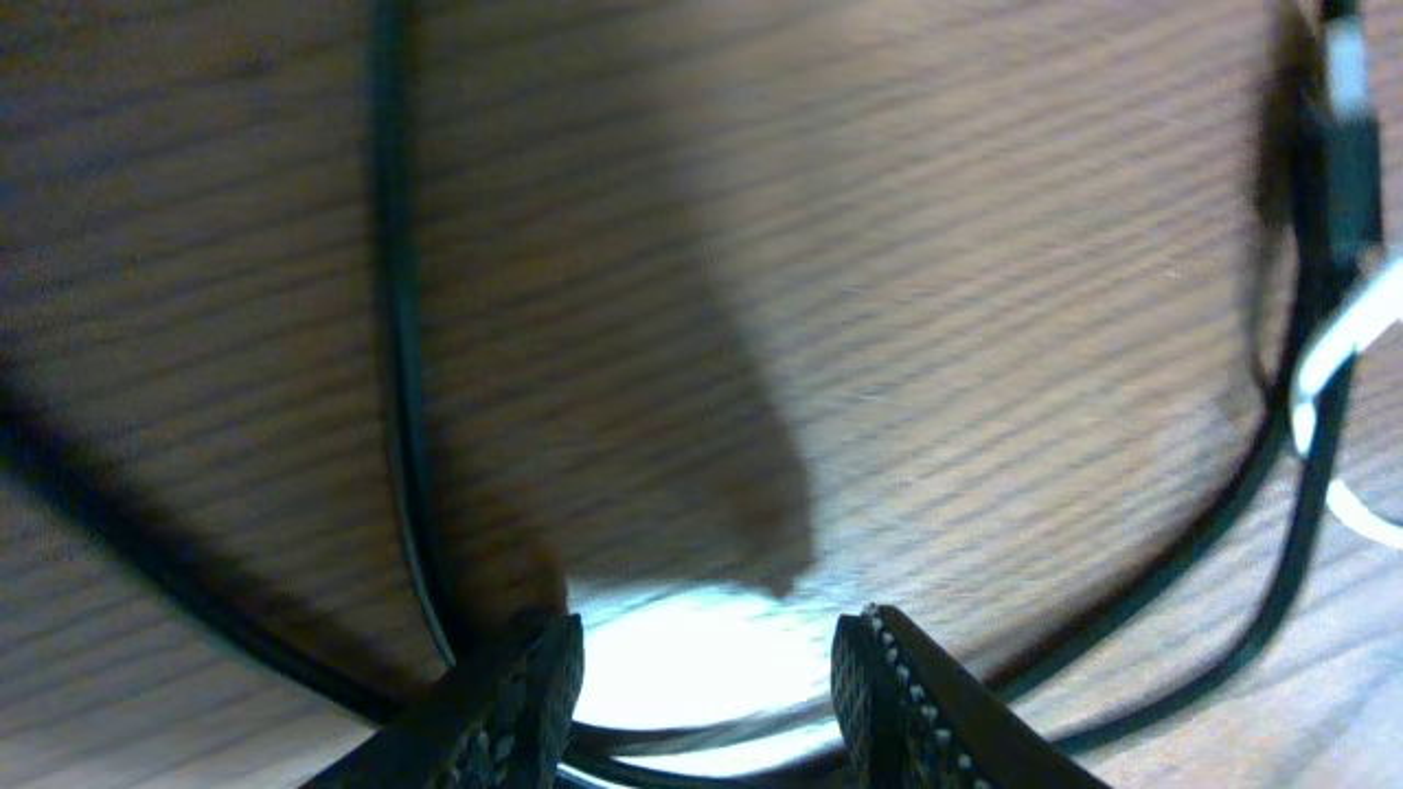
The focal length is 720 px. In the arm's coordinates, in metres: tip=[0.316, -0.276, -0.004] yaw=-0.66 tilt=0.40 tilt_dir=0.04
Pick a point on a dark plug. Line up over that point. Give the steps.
Dark plug: at (1338, 154)
Spot straight below the gripper: (683, 619)
Offset right in the picture: about 0.111 m
Offset up in the picture: about 0.069 m
Picture right, in the arm's axes = (cos(yaw), sin(yaw)) = (cos(-0.66), sin(-0.66)) = (0.790, -0.613)
Picture up, in the arm's axes = (-sin(yaw), cos(yaw)) = (0.613, 0.790)
Move = offset right * picture right + offset up * picture up = 0.111 * (0.790, -0.613) + 0.069 * (0.613, 0.790) = (0.130, -0.014) m
New position = tip + move = (0.316, -0.276) + (0.130, -0.014) = (0.446, -0.290) m
Distance to move = sqrt(0.130^2 + (-0.014)^2) = 0.131 m
Lined up already (within 0.02 m)? 0.131 >= 0.02, so no
